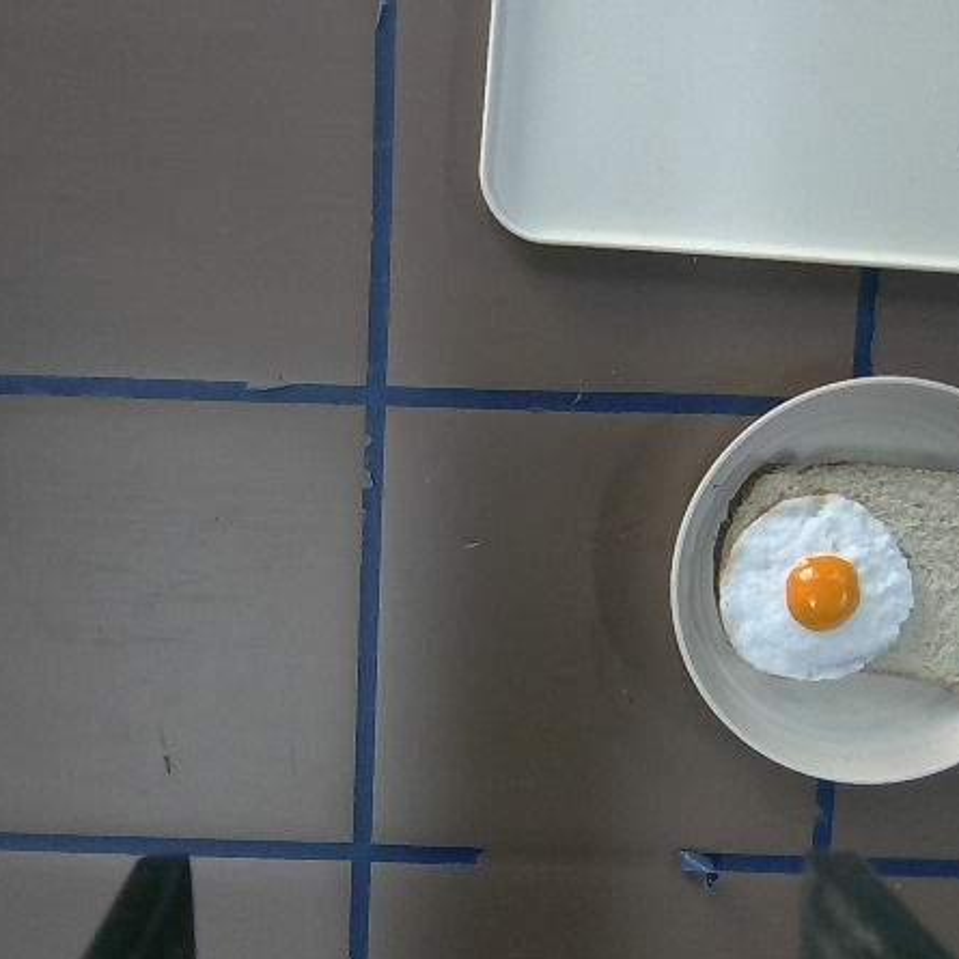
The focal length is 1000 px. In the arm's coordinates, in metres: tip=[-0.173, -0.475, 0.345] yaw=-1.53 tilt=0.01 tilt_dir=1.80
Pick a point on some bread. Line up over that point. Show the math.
Bread: pixel (949, 518)
Spot straight below the gripper: (443, 559)
Error right in the picture ≈ 0.246 m
Error up in the picture ≈ 0.020 m
Picture right, in the arm's axes = (cos(yaw), sin(yaw)) = (cos(-1.53), sin(-1.53)) = (0.041, -0.999)
Picture up, in the arm's axes = (-sin(yaw), cos(yaw)) = (0.999, 0.041)
Move = error right × picture right + error up × picture up = 0.246 × (0.041, -0.999) + 0.020 × (0.999, 0.041) = (0.030, -0.245) m
Target = tip + move = (-0.173, -0.475) + (0.030, -0.245) = (-0.143, -0.720) m
Length of the move = √(0.030² + (-0.245)²) = 0.247 m
Lined up to begin with (within 0.02 m)? 0.247 ≥ 0.02, so no
